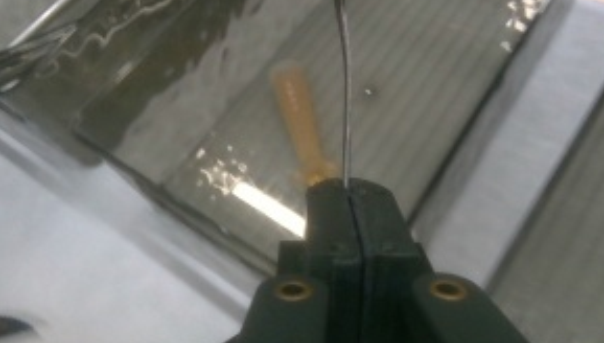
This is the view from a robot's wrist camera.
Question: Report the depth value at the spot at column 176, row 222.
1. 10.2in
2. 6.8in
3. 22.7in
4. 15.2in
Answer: 1

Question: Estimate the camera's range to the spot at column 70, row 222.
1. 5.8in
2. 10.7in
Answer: 2

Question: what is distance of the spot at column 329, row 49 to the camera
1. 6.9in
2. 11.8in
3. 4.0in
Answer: 2

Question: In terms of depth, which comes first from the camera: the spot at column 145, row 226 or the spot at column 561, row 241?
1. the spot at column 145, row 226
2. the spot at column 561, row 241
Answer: 2

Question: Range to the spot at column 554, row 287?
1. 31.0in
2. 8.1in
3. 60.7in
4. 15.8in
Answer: 2

